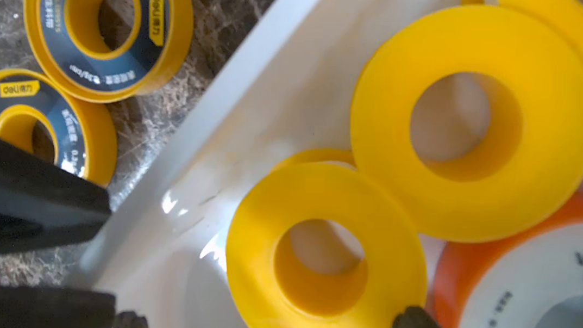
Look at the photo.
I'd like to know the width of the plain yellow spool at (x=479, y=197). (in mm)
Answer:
57 mm.
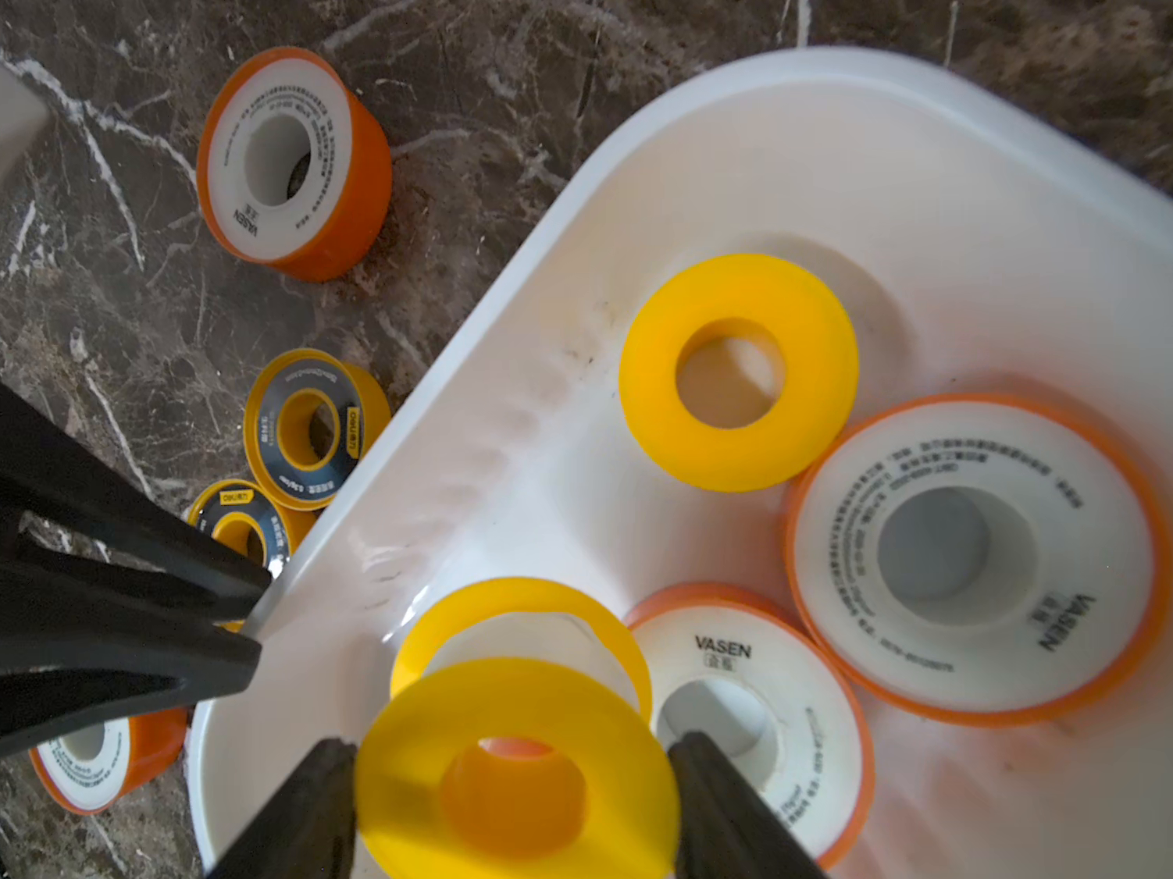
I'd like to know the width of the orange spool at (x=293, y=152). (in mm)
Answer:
77 mm.
